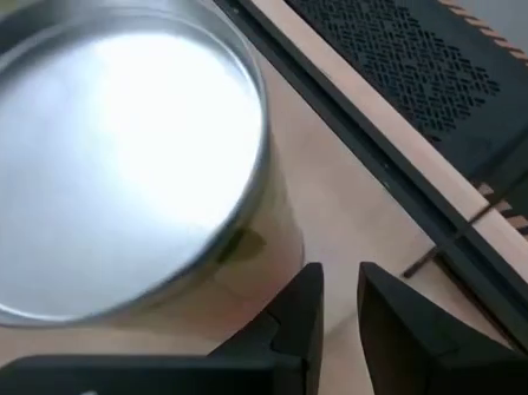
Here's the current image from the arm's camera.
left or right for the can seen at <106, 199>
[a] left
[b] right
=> a
